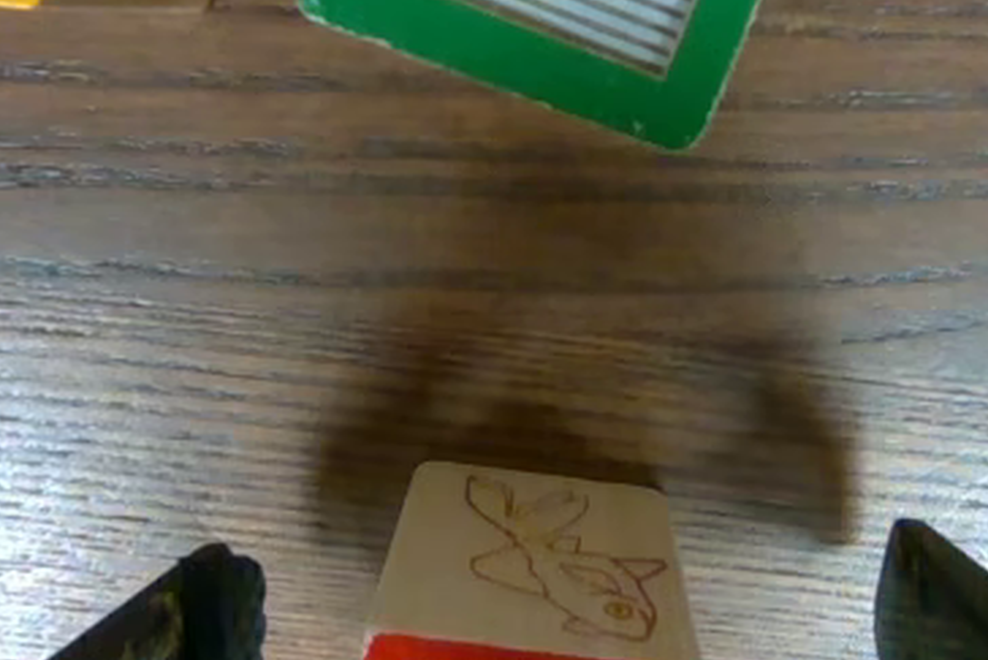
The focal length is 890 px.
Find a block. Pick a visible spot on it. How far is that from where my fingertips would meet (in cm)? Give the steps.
Where the fingertips would meet: at (529, 590), depth: about 9.5 cm
Block: at (533, 653), depth: about 7.3 cm
Forward = object depth - fingertip depth = 7.3 - 9.5 = -2.2 cm
Right of the fingertips: about 0.1 cm
Down from the fingertips: about -0.2 cm
Distance = sqrt(forward^2 + right^2 + down^2) = sqrt((-2.2)^2 + 0.1^2 + (-0.2)^2) = 2.2 cm
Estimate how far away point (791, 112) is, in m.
0.09
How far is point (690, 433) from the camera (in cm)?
10.1
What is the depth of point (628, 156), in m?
0.09
